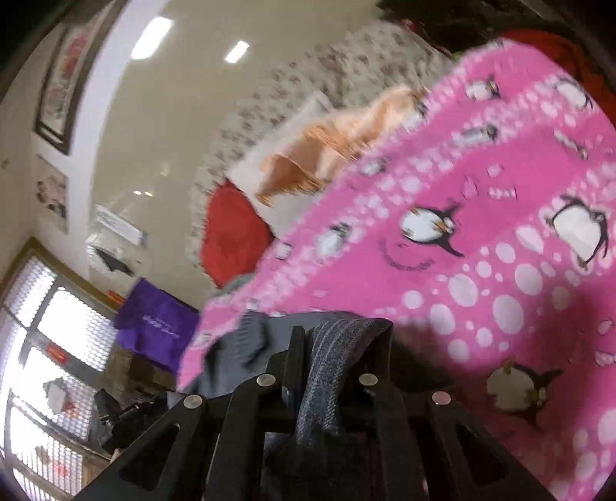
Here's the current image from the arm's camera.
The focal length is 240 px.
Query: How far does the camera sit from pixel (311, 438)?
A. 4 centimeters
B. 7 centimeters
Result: B
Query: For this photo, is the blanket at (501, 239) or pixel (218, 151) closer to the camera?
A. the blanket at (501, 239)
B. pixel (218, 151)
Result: A
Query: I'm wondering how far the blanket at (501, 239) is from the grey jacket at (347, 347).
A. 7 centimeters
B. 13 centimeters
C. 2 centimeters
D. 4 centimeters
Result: B
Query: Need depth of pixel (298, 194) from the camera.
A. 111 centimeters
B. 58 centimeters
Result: B
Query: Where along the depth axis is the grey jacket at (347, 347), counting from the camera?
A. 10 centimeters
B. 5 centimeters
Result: A
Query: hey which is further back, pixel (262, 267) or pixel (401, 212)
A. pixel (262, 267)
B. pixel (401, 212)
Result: A
